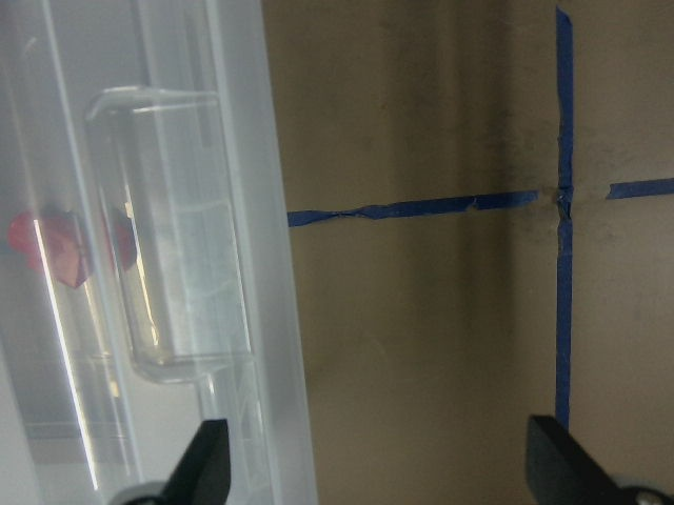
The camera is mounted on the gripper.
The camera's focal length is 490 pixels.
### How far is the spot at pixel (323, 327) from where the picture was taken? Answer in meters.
Looks like 0.34 m.

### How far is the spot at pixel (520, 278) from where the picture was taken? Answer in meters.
Looks like 0.33 m.

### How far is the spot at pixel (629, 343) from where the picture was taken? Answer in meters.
Looks like 0.34 m.

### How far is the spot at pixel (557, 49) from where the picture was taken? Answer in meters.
Looks like 0.30 m.

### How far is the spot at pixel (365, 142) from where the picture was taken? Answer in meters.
Looks like 0.31 m.

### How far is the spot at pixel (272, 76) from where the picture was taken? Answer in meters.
Looks like 0.31 m.

